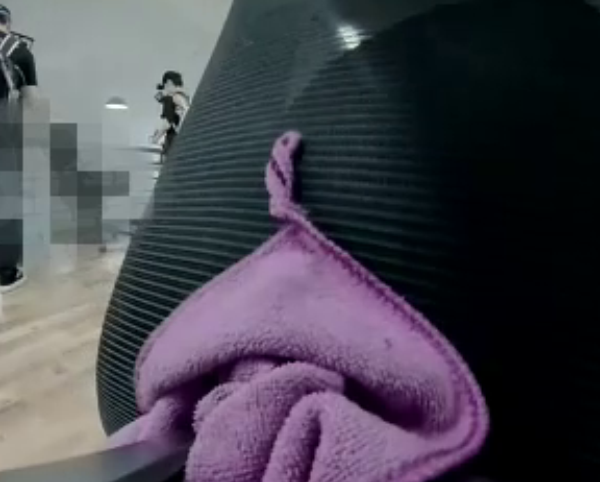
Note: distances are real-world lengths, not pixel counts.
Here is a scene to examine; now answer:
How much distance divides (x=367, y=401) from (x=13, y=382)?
50.65 inches

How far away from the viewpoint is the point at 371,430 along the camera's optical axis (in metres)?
0.071

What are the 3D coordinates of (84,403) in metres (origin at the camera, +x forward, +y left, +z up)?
(0.771, 0.682, -0.510)

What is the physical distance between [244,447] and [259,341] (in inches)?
1.26

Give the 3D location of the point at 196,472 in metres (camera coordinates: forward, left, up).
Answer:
(0.067, 0.027, -0.062)

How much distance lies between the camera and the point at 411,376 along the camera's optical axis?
8.4 cm

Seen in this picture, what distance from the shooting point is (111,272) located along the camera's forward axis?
6.389ft

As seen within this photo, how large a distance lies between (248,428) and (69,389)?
1.147m

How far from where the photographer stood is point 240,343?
9.3 cm

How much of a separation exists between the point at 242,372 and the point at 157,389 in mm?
32

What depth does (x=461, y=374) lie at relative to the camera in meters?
0.087

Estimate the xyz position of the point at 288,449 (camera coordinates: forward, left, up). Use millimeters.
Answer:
(71, 2, -54)

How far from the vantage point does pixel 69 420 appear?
68.8cm

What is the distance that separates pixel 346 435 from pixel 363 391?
0.057ft

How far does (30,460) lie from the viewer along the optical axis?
0.513 m

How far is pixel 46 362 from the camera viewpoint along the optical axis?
91.3 centimetres

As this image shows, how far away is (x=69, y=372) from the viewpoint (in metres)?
0.891
